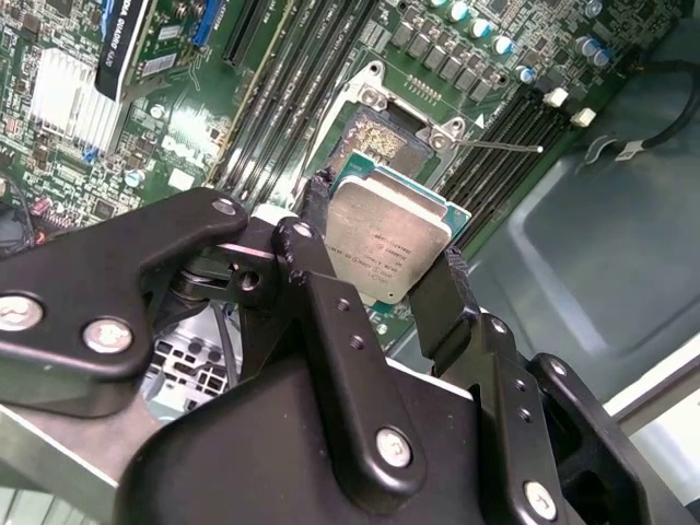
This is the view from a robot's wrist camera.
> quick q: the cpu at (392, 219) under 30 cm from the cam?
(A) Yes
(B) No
A
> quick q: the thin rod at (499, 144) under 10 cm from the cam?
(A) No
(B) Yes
A
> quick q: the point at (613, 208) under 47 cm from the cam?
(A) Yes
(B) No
A
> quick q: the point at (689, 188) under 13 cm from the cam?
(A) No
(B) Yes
A
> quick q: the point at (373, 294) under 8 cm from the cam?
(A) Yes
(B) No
B
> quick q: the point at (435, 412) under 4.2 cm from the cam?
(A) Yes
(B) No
B
